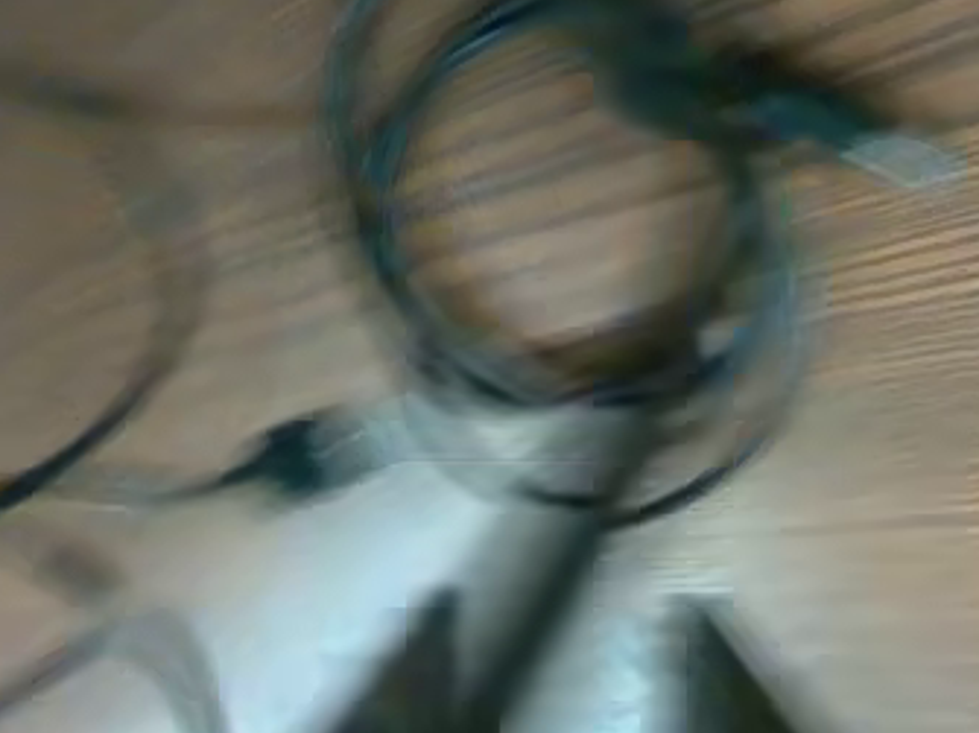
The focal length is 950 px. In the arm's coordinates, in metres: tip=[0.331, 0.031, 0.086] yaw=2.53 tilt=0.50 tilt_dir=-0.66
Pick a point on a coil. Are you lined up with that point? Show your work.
Coil: at (568, 205)
Going straight down, the gripper lands at: (842, 303)
Error right in the picture ≈ -0.057 m
Error up in the picture ≈ 0.009 m
Picture right, in the arm's axes = (cos(yaw), sin(yaw)) = (cos(2.53), sin(2.53)) = (-0.819, 0.574)
Picture up, in the arm's axes = (-sin(yaw), cos(yaw)) = (-0.574, -0.819)
Move = error right × picture right + error up × picture up = -0.057 × (-0.819, 0.574) + 0.009 × (-0.574, -0.819) = (0.042, -0.040) m
Target = tip + move = (0.331, 0.031) + (0.042, -0.040) = (0.373, -0.009) m
Length of the move = √(0.042² + (-0.040)²) = 0.058 m
Lined up (within 0.02 m)? 0.058 ≥ 0.02, so no
